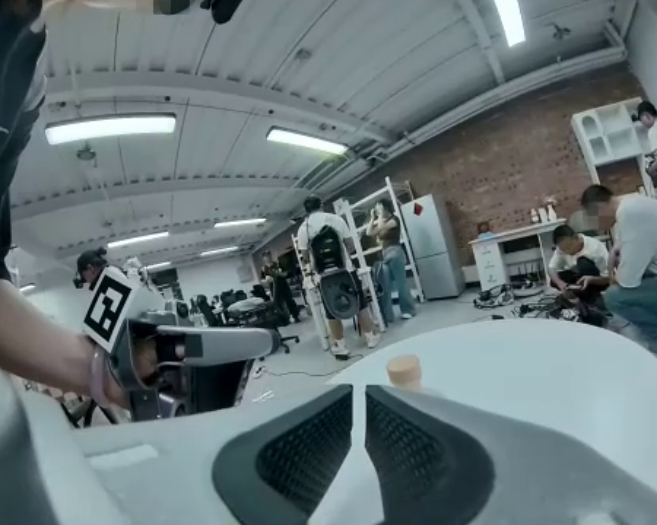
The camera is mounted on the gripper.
From the look of it, the spot at pixel [367, 292] is 2.44 metres from the camera.
From the look of it, the spot at pixel [241, 223] is 4.95 metres from the camera.
From the look of it, the spot at pixel [246, 187] is 3.78 metres from the camera.
From the look of it, the spot at pixel [475, 83] is 2.17 metres from the camera.
From the look of it, the spot at pixel [327, 134] is 3.12 metres from the camera.
From the look of it, the spot at pixel [549, 175] is 1.90 metres from the camera.
